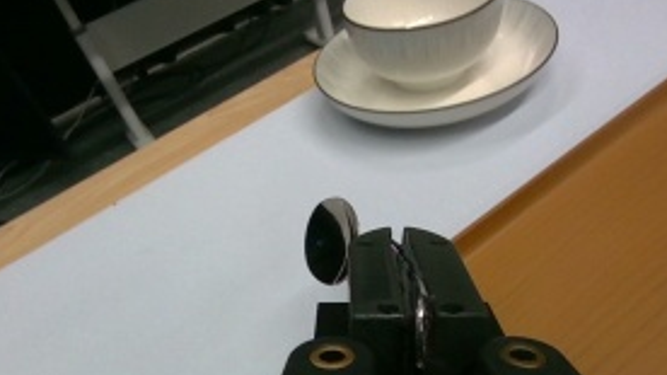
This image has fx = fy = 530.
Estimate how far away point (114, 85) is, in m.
1.612
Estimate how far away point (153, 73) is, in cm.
211.3
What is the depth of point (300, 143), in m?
0.403
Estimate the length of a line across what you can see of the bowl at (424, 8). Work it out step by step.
True span: about 10.1 cm
Edge pixels: (346, 27), (496, 27)
Apparent span = 496 - 346 = 150 px
